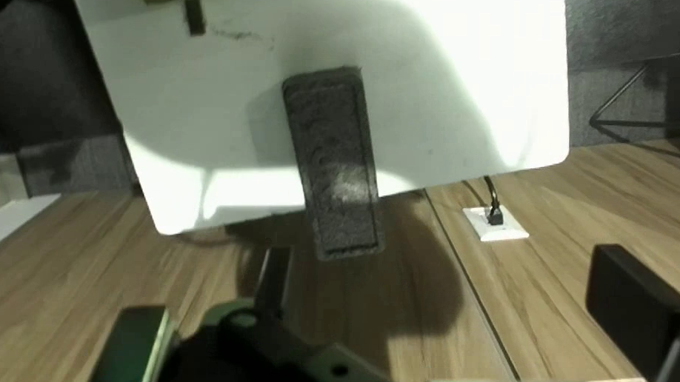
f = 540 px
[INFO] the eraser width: 4.9 centimeters
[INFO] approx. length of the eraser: 12.5 centimeters
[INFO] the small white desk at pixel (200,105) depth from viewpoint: 36.4 centimeters
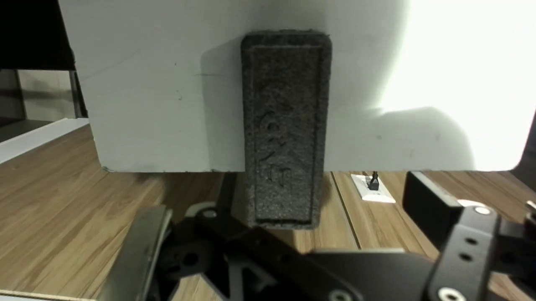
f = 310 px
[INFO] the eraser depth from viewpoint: 16.9 centimeters
